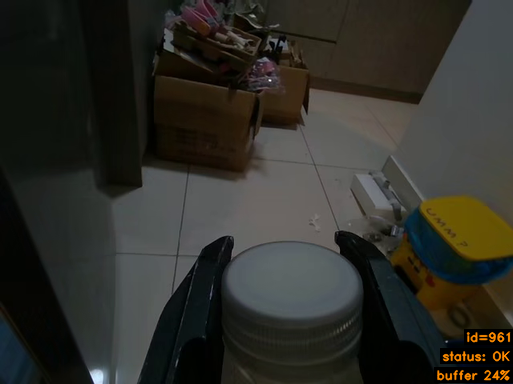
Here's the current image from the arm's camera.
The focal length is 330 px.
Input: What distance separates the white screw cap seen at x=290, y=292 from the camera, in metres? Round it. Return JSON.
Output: {"estimate_m": 0.07}
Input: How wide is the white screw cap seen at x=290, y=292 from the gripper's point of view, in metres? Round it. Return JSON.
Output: {"estimate_m": 0.03}
